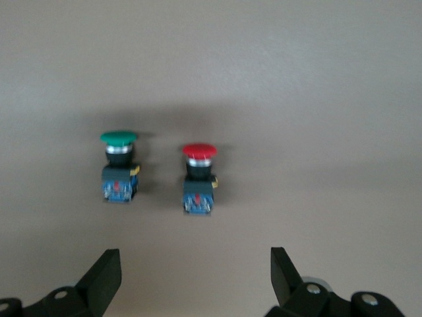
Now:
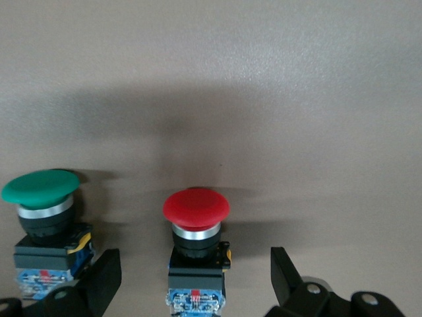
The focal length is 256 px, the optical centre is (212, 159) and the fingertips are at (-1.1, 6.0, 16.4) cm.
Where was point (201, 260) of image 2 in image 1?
[201, 178]
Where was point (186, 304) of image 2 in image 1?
[192, 205]
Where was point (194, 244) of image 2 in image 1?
[197, 169]
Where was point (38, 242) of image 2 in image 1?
[114, 167]
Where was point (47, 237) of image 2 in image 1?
[119, 165]
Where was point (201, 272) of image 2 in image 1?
[200, 183]
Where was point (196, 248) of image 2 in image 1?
[199, 172]
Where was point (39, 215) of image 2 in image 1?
[117, 151]
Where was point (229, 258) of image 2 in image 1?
[216, 180]
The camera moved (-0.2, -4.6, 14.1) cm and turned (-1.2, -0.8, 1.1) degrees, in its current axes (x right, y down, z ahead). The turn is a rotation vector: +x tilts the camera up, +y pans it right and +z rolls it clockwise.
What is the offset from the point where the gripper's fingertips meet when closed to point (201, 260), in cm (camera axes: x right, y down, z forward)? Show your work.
Same point in image 1: (201, 178)
Lens distortion: small
With the camera's turn undone = (201, 178) rotated by (1.2, 0.8, -1.1) degrees = (205, 173)
Parallax in y = 173 - 260 = -87 px
Pixels from centre = 173 - 159 = 14 px
Depth = (focal length × move down - pixels from centre × move ahead) / parallax = (256 × (-4.6) - 14 × 14.1) / (-87) = (-1177.6 - 197.4) / (-87) = -1375 / (-87) = 15.8 cm
Right of the camera = (x - centre x) × depth / focal length = (201 - 212) × 15.8 / 256 = -0.7 cm
Down from the camera = (y - centre y) × depth / focal length = (260 - 159) × 15.8 / 256 = 6.2 cm
From the fingertips = (right, down, depth) - fingertips = (-0.7, 6.2, 15.8) - (-1.1, 6.0, 16.4) = (0.4, 0.2, -0.6) cm
Between the fingers? yes
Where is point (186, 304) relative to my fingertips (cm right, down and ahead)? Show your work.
Same point in image 1: (192, 205)
Lens distortion: small
With the camera's turn undone = (192, 205) rotated by (1.2, 0.8, -1.1) degrees = (196, 200)
Parallax in y = 200 - 304 = -104 px
Pixels from centre = 200 - 159 = 41 px
Depth = (focal length × move down - pixels from centre × move ahead) / parallax = (256 × (-4.6) - 41 × 14.1) / (-104) = (-1177.6 - 578.1) / (-104) = -1755.7 / (-104) = 16.9 cm
Right of the camera = (x - centre x) × depth / focal length = (186 - 212) × 16.9 / 256 = -1.7 cm
Down from the camera = (y - centre y) × depth / focal length = (304 - 159) × 16.9 / 256 = 9.6 cm
From the fingertips = (right, down, depth) - fingertips = (-1.7, 9.6, 16.9) - (-1.1, 6.0, 16.4) = (-0.6, 3.6, 0.5) cm
Between the fingers? no
